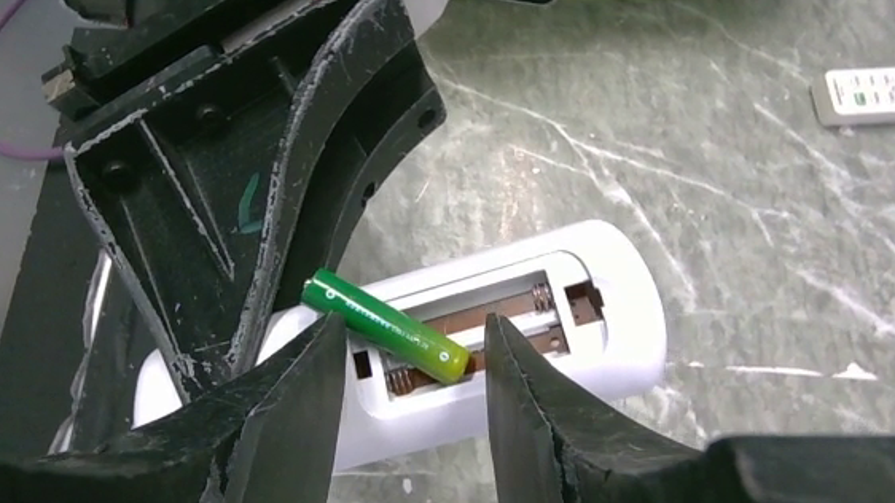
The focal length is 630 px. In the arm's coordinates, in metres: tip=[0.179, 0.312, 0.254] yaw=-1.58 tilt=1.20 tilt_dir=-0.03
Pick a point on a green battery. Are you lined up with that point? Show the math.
Green battery: at (408, 338)
Spot straight below the gripper: (412, 333)
Error right in the image ≈ -0.001 m
Error up in the image ≈ -0.001 m
Image right, in the arm's axes = (cos(yaw), sin(yaw)) = (cos(-1.58), sin(-1.58)) = (-0.009, -1.000)
Image up, in the arm's axes = (-sin(yaw), cos(yaw)) = (1.000, -0.009)
Move = error right × image right + error up × image up = -0.001 × (-0.009, -1.000) + (-0.001) × (1.000, -0.009) = (-0.001, 0.001) m
Target = tip + move = (0.179, 0.312) + (-0.001, 0.001) = (0.178, 0.313) m
Distance to move = √((-0.001)² + 0.001²) = 0.001 m
Lined up (within 0.02 m)? 0.001 < 0.02, so yes
